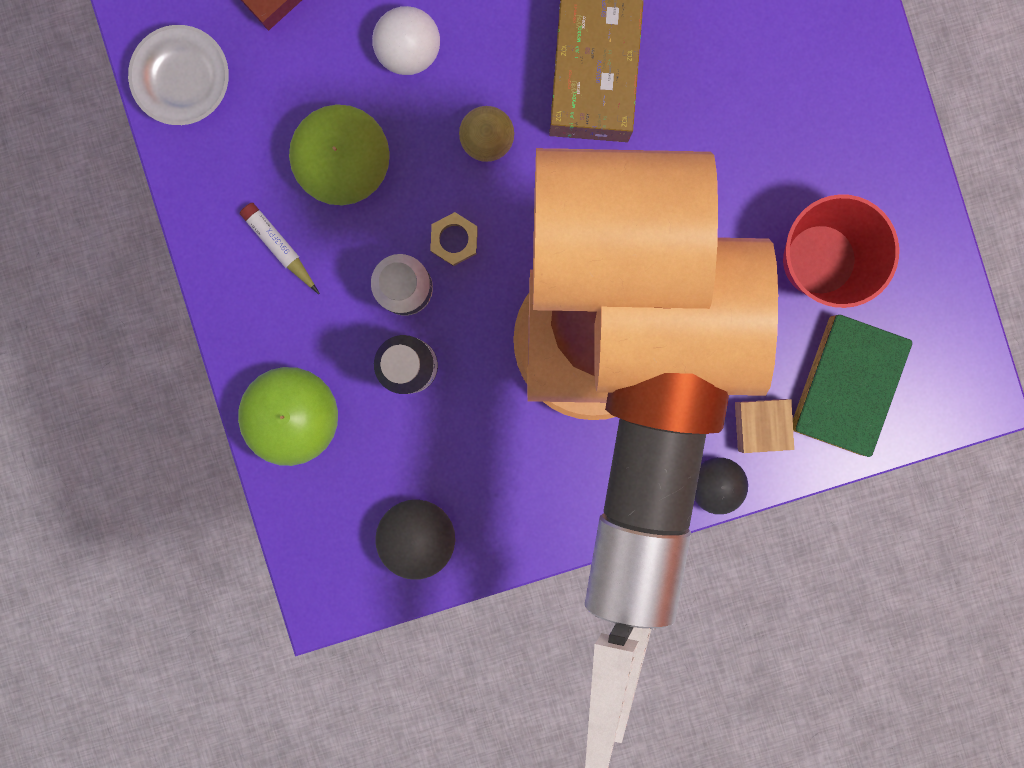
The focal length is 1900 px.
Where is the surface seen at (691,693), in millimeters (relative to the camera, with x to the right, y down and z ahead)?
(242, 417, 2565)

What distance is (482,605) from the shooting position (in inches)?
100.98

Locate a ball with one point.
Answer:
(415, 539)

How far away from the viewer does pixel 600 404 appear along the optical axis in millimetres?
1586

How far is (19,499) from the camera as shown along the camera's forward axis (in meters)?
2.565

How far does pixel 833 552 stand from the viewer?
100.98 inches

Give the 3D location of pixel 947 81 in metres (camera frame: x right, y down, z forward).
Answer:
(0.587, -0.408, 2.564)

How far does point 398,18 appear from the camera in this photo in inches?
61.74

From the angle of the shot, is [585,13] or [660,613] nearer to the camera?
[660,613]

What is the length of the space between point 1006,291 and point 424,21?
1.249 metres

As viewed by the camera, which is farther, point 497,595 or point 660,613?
point 497,595

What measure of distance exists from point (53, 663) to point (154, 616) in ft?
0.493

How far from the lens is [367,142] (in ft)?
5.090

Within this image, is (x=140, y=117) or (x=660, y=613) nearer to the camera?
(x=660, y=613)

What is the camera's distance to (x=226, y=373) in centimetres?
162.1

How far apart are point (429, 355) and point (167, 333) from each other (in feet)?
3.693

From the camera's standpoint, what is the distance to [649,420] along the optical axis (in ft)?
3.999

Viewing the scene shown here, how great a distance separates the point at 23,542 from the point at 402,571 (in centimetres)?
114.9
